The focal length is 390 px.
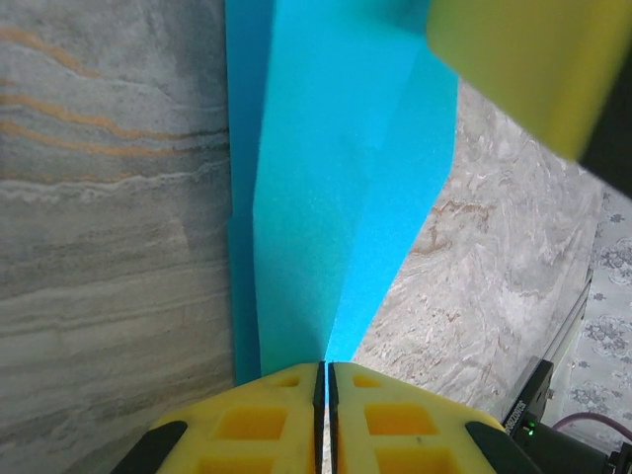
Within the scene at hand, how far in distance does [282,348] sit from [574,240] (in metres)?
0.381

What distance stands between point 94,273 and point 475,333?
0.195m

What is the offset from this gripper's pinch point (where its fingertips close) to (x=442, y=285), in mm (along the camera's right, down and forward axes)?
(50, -15, 69)

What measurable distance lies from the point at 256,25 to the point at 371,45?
0.074ft

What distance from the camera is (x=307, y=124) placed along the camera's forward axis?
0.231 feet

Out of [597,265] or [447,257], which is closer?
[447,257]

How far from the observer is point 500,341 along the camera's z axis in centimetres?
24.8

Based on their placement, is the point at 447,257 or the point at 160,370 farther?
the point at 447,257

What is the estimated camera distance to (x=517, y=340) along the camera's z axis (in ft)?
0.938

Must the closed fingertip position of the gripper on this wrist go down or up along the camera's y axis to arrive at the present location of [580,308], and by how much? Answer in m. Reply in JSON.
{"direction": "down", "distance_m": 0.059}

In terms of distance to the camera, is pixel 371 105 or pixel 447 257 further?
pixel 447 257

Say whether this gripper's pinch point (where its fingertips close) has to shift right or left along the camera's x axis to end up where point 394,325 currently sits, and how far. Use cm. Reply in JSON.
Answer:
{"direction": "right", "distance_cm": 2.5}

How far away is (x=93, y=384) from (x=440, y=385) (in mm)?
163

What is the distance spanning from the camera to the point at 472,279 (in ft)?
0.614

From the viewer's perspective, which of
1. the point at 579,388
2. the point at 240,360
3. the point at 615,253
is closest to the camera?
the point at 240,360

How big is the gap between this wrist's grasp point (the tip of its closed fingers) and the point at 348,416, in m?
0.029

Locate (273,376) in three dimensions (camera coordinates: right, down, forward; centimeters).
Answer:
(-1.0, 2.9, 8.0)

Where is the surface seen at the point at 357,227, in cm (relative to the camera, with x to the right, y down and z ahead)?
(0.8, -0.2, 8.7)

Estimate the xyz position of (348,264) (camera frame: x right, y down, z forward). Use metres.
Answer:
(0.006, 0.006, 0.088)

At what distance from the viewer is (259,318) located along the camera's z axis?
0.262ft

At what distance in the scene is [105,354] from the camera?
0.213ft

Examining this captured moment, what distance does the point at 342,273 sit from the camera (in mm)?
87

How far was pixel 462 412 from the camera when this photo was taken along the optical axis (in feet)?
0.215

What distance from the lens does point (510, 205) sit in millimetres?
206

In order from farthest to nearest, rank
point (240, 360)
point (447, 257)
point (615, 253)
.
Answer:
point (615, 253) > point (447, 257) > point (240, 360)

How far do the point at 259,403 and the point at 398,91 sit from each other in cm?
6.8

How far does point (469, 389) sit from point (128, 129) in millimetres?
226
